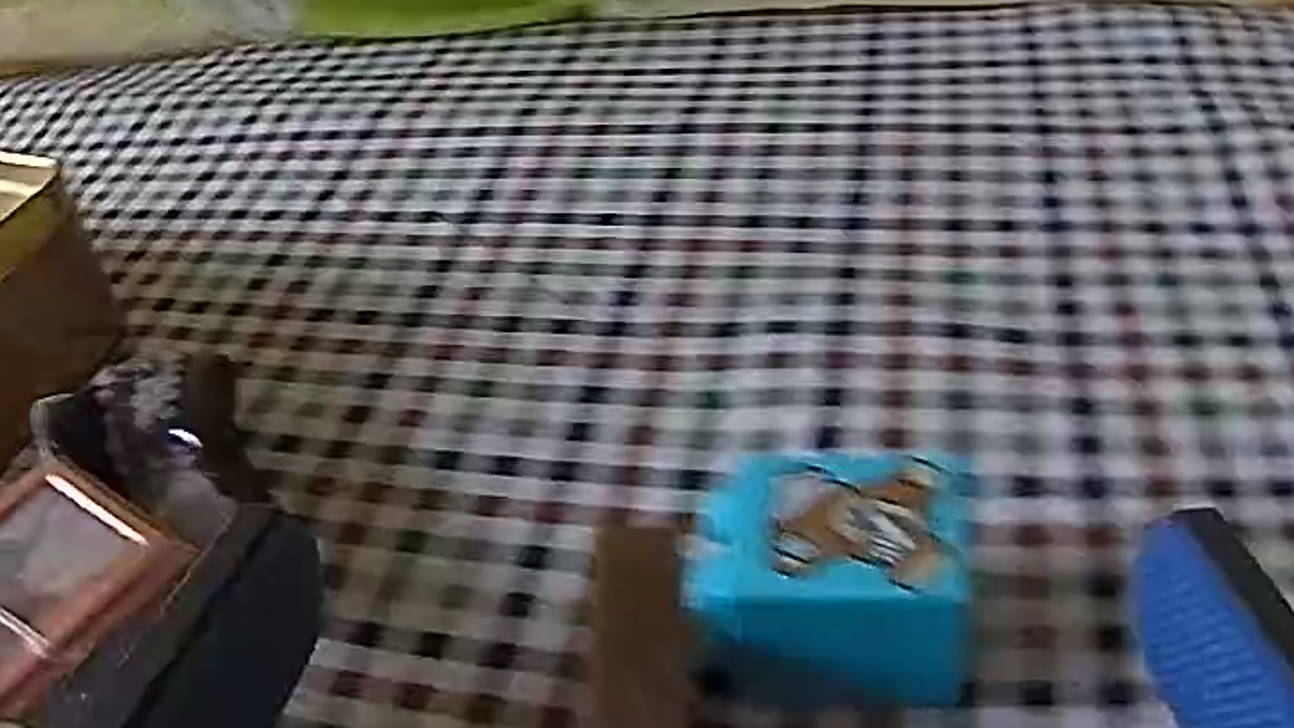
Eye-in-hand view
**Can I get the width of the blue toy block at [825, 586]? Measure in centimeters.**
4.3 cm

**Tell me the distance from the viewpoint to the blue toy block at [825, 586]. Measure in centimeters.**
Close to 16.0 cm.

